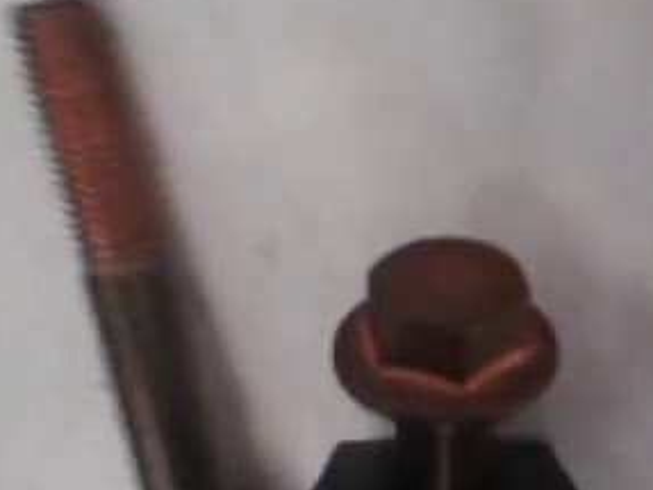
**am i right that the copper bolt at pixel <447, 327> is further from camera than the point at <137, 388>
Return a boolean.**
False

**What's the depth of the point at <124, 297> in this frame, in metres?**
0.127

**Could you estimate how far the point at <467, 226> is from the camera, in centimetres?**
11.4

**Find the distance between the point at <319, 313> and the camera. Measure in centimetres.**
12.5

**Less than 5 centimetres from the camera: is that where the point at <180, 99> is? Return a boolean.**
False

